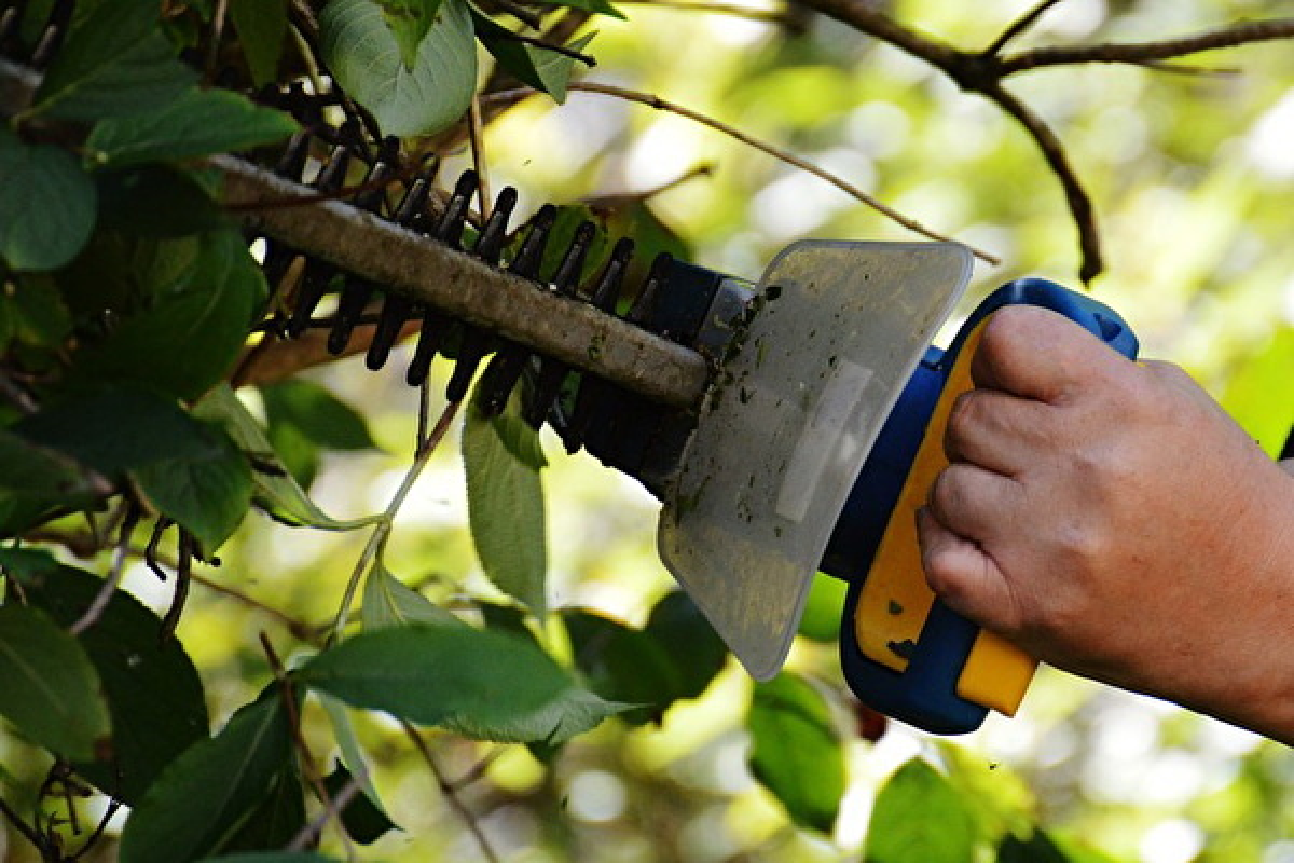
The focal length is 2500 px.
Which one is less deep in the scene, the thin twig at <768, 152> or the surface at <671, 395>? the surface at <671, 395>
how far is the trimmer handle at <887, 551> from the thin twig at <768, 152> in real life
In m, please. 0.190 meters
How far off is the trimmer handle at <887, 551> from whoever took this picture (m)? 0.774 meters
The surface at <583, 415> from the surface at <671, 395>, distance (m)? 0.031 meters
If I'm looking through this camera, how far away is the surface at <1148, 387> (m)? 0.761 meters
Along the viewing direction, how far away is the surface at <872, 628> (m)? 0.774 meters
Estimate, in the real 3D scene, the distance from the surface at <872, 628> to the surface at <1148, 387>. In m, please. 0.112 meters
